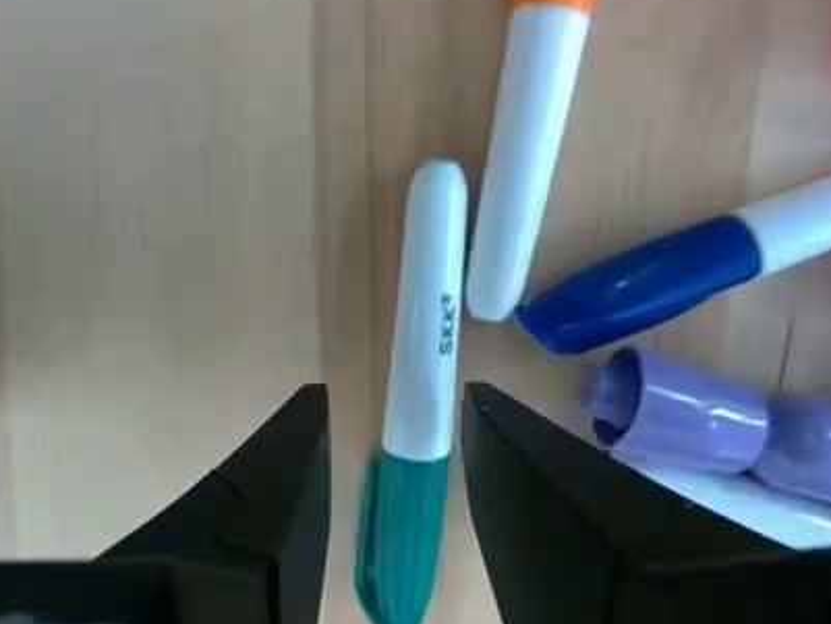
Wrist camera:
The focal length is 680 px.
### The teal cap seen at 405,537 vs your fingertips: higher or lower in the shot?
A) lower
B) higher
A) lower

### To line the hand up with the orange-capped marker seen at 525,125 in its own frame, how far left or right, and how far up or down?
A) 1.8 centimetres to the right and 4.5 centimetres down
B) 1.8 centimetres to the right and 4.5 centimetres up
B) 1.8 centimetres to the right and 4.5 centimetres up

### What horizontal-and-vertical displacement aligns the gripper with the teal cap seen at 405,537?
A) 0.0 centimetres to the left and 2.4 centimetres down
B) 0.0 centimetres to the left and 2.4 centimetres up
A) 0.0 centimetres to the left and 2.4 centimetres down

